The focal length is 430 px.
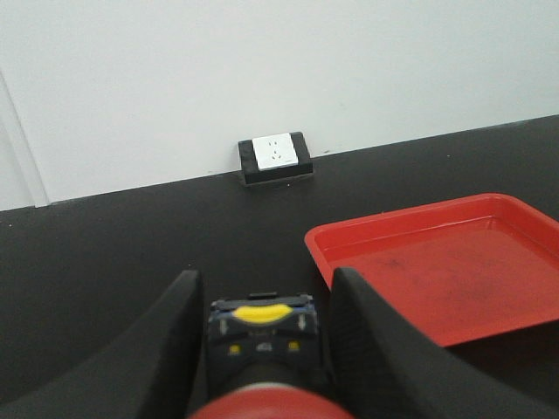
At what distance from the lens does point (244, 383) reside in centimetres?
8.9

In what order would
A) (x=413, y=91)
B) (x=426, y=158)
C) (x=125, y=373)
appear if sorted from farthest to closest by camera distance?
(x=413, y=91), (x=426, y=158), (x=125, y=373)

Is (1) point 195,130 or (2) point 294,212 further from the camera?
(1) point 195,130

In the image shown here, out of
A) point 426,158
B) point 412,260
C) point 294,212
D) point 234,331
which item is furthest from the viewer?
point 426,158

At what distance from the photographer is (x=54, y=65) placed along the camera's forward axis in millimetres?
841

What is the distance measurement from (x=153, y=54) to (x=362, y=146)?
50.7cm

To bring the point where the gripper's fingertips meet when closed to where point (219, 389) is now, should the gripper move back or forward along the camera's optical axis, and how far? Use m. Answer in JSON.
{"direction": "back", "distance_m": 0.030}

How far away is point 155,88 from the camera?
0.890 m

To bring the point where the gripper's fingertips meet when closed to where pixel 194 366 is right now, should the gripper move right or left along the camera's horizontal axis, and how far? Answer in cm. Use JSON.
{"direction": "left", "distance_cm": 1.7}

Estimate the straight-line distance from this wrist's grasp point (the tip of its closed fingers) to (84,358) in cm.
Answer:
47.0

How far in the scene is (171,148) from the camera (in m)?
0.947

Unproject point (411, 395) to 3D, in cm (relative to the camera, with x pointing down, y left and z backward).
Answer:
(3.0, -2.0, -6.3)

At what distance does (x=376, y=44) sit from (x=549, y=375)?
0.713 meters

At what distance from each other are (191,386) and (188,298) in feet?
0.064

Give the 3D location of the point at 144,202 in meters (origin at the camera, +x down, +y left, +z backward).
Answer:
(0.026, 0.257, -0.885)

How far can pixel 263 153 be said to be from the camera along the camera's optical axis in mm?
926

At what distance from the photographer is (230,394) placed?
0.085 meters

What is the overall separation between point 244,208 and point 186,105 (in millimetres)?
271

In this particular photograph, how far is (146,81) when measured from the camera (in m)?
0.881

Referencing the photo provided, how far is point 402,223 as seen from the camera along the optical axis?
0.656 meters

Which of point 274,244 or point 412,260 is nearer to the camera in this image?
point 412,260

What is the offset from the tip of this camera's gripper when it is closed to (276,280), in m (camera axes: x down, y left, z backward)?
(0.094, -0.008, -0.470)

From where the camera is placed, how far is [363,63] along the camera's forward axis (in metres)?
0.941

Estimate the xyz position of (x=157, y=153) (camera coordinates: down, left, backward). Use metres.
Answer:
(-0.081, 0.246, -0.945)

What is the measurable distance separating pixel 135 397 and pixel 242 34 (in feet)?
2.896

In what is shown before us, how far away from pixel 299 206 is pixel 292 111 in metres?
0.265

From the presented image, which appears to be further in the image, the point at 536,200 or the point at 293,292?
the point at 536,200
